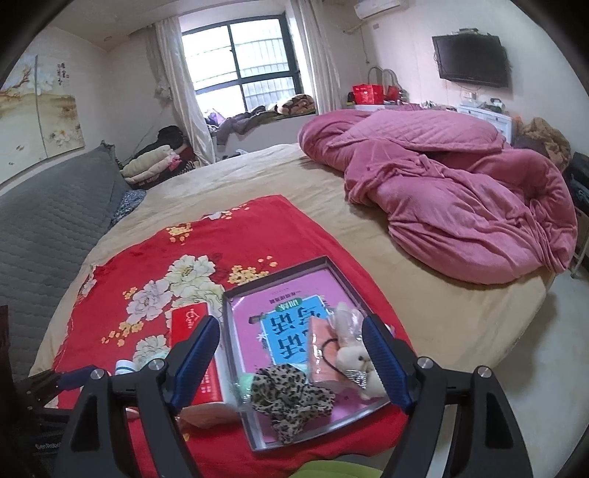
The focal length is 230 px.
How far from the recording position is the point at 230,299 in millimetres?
422

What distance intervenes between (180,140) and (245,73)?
166.5 cm

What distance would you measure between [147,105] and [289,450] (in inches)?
124.54

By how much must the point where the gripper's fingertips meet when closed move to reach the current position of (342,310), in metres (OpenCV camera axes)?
(0.062, 0.031, 0.147)

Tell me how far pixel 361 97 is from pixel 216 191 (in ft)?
8.096

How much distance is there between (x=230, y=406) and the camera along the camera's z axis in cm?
22.0

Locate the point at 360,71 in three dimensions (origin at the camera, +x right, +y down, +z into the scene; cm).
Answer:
(99.2, -272.0, 235.4)

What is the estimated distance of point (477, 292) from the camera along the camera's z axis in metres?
0.331

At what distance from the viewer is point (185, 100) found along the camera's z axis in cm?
186.2

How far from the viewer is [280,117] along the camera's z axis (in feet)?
8.469

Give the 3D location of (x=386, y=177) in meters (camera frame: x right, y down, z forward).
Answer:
(0.235, -0.200, 0.506)

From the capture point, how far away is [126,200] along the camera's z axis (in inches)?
51.99

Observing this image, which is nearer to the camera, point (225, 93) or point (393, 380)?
point (393, 380)

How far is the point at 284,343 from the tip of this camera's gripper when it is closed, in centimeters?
23.6

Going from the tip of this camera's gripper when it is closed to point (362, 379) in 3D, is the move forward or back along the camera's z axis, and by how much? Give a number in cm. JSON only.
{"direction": "forward", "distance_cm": 8.8}

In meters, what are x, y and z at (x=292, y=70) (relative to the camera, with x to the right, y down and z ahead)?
(0.003, -3.010, 2.711)

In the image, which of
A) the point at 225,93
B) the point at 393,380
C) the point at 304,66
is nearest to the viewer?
the point at 393,380

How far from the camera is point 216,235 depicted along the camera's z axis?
66.3 centimetres

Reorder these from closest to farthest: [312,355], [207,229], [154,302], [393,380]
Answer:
[393,380], [312,355], [154,302], [207,229]

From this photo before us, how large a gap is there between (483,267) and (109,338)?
32.96 inches

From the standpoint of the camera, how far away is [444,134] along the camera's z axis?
1.701 feet

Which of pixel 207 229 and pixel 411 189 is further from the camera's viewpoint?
pixel 207 229

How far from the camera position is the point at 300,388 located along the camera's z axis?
0.728ft

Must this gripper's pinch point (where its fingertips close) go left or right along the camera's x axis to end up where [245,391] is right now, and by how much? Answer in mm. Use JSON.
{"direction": "left", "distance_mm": 57}

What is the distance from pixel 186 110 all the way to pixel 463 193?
266.0 cm

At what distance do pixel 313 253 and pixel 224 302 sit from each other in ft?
0.744

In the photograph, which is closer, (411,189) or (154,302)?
(411,189)
